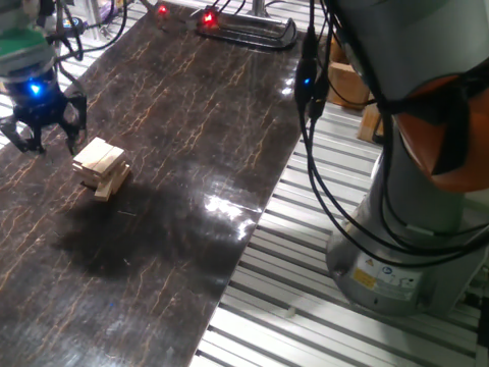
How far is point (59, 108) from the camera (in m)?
0.738
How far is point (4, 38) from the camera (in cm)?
62.2
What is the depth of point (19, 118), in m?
0.720
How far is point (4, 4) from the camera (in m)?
0.577
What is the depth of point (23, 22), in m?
0.609
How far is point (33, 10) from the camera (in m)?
0.612
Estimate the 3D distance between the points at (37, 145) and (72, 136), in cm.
5.9
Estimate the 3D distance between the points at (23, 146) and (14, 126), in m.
0.035
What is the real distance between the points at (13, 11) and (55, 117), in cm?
18.6
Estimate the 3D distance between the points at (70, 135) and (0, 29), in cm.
21.7
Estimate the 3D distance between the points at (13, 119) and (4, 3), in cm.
19.7
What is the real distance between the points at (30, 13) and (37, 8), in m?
0.026
